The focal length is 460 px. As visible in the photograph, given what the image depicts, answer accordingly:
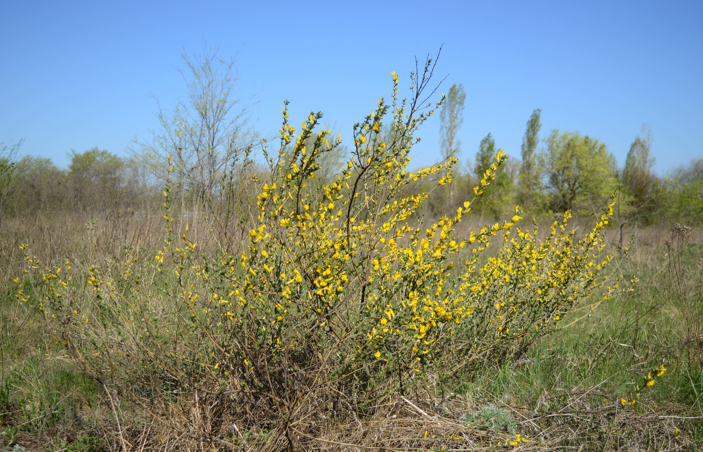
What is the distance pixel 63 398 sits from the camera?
9.02 ft

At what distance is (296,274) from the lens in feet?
6.93

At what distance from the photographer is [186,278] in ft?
12.1

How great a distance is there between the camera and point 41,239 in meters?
5.53

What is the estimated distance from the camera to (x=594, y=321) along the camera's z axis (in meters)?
4.71

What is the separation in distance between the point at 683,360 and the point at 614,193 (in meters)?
1.48

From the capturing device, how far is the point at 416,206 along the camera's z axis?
2.64 meters

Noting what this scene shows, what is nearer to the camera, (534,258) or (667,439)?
(667,439)

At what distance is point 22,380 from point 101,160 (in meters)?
21.0

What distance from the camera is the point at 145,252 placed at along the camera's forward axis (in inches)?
231

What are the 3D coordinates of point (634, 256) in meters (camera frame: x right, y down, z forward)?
(5.25, 0.57, 8.45)

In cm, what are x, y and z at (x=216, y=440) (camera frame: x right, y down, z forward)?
(-62, 99, 210)

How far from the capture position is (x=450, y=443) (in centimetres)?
231

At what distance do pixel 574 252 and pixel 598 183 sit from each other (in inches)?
965

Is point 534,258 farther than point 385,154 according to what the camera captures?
Yes

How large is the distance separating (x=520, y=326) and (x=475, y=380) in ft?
1.67

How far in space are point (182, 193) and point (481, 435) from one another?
4536 mm

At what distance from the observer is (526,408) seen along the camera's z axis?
2.70 m

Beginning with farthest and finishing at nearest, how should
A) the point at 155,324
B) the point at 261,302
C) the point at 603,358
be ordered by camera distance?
the point at 603,358
the point at 155,324
the point at 261,302

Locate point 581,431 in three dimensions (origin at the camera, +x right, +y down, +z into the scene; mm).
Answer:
(1205, 1077, 2387)

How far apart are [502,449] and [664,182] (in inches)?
1048

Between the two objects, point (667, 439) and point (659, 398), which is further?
point (659, 398)

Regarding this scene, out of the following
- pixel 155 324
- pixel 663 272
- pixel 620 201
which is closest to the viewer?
pixel 155 324
